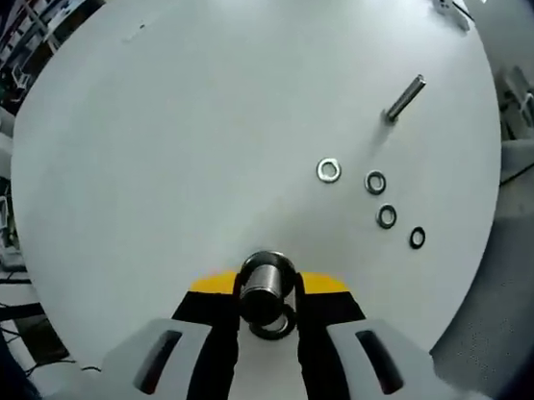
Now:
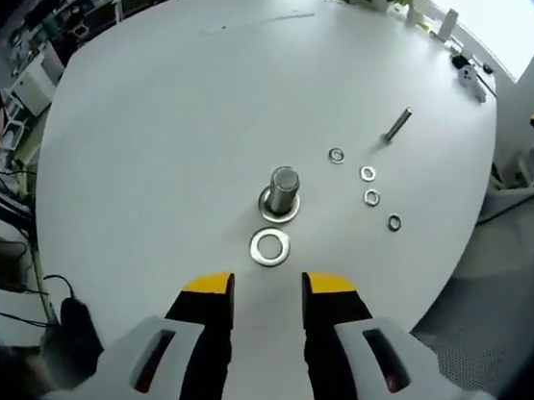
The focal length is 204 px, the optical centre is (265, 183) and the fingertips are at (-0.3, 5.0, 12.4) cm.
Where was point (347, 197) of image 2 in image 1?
[355, 226]
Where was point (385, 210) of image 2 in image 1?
[404, 225]
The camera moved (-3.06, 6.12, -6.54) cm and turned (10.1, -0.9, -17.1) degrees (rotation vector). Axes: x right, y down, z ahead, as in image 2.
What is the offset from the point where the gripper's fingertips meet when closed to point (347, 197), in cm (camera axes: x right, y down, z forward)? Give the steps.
In image 1: (355, 226)
Lens distortion: small
Without the rotation = (355, 226) rotated by (-10.1, 0.9, 17.1) degrees = (342, 293)
Disparity in y = 293 - 197 = 96 px
Pixels from centre = 293 - 183 = 110 px
Depth = (focal length × move down - pixels from centre × move ahead) / disparity = (204 × 6.12 - 110 × (-6.54)) / 96 = (1248.48 - (-719.4)) / 96 = 1967.88 / 96 = 20.5 cm
Right of the camera ≈ 8.8 cm
Down from the camera ≈ 1.5 cm
Offset = (right, down, depth) - fingertips = (8.8, 1.5, 20.5) - (-0.3, 5.0, 12.4) = (9.1, -3.5, 8.1) cm
Between the fingers? no
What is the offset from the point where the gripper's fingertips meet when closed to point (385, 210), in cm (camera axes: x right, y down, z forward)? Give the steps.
In image 1: (404, 225)
Lens distortion: too large to triangulate
Depth by eye ≈ 19.1 cm
Right of the camera ≈ 12.9 cm
Down from the camera ≈ 2.9 cm
Offset = (right, down, depth) - fingertips = (12.9, 2.9, 19.1) - (-0.3, 5.0, 12.4) = (13.2, -2.1, 6.7) cm
Between the fingers? no
